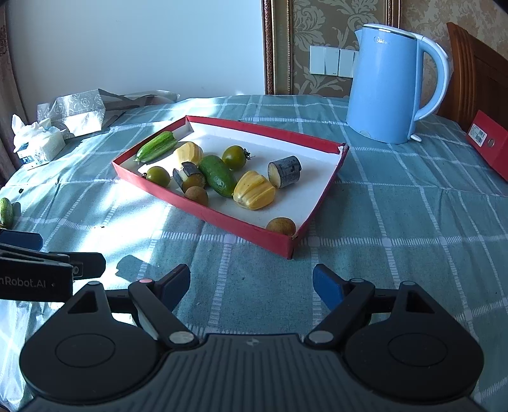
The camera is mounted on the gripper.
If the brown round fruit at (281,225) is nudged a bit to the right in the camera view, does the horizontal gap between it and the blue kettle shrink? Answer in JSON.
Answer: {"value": "yes"}
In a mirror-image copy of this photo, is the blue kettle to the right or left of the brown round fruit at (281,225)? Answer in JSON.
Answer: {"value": "left"}
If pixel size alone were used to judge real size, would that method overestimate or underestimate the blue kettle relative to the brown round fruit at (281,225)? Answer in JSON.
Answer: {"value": "underestimate"}
